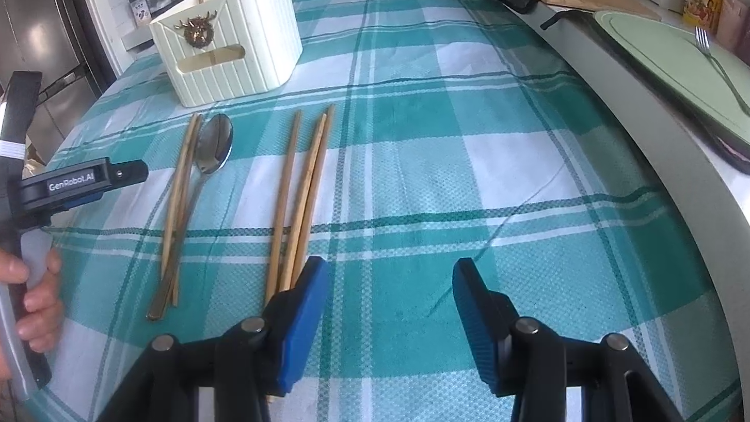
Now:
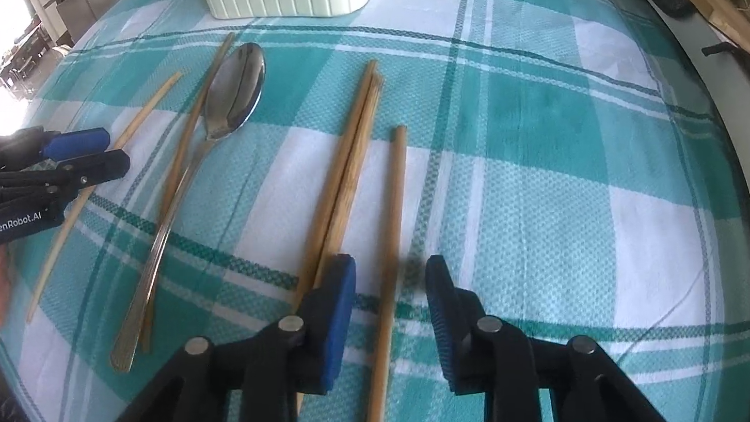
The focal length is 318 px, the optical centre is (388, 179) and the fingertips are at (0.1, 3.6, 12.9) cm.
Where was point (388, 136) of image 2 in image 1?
[312, 147]
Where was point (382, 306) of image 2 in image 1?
[322, 227]
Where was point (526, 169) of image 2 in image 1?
[400, 142]
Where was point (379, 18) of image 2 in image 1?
[299, 85]
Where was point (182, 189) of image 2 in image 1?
[191, 205]
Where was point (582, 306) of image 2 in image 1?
[452, 200]
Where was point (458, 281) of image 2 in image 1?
[365, 203]
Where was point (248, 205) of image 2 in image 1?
[236, 202]
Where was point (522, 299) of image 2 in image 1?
[406, 203]
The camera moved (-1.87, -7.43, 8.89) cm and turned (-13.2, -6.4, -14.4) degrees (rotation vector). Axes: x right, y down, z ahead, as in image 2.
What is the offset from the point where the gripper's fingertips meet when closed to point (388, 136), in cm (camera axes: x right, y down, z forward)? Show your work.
Match in image 1: (312, 147)
Lens distortion: small
Corrected for the turn = (312, 147) rotated by (13.2, 6.4, 14.4) degrees = (365, 57)
Parallax in y = 57 − 136 = -79 px
Pixels from centre = 57 − 179 = -122 px
Depth = (focal length × move down − pixels from centre × move ahead) / parallax = (318 × (-7.43) − (-122) × 8.89) / (-79) = (-2362.74 − (-1084.58)) / (-79) = -1278.16 / (-79) = 16.2 cm
Right of the camera = (x − centre x) × depth / focal length = (388 − 388) × 16.2 / 318 = 0.0 cm
Down from the camera = (y − centre y) × depth / focal length = (136 − 179) × 16.2 / 318 = -2.2 cm
From the fingertips = (right, down, depth) − fingertips = (0.0, -2.2, 16.2) − (0.1, 3.6, 12.9) = (-0.1, -5.8, 3.3) cm
Would the fingertips close on that exact spot? no
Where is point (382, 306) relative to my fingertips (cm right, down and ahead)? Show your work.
Match in image 1: (322, 227)
Lens distortion: small
Corrected for the turn = (322, 227) rotated by (13.2, 6.4, 14.4) degrees = (358, 141)
Parallax in y = 141 − 306 = -165 px
Pixels from centre = 141 − 179 = -38 px
Depth = (focal length × move down − pixels from centre × move ahead) / parallax = (318 × (-7.43) − (-38) × 8.89) / (-165) = (-2362.74 − (-337.82)) / (-165) = -2024.92 / (-165) = 12.3 cm
Right of the camera ≈ -0.2 cm
Down from the camera ≈ 5.2 cm
From the fingertips = (right, down, depth) − fingertips = (-0.2, 5.2, 12.3) − (0.1, 3.6, 12.9) = (-0.3, 1.6, -0.6) cm
Would the fingertips close on that exact spot? maybe
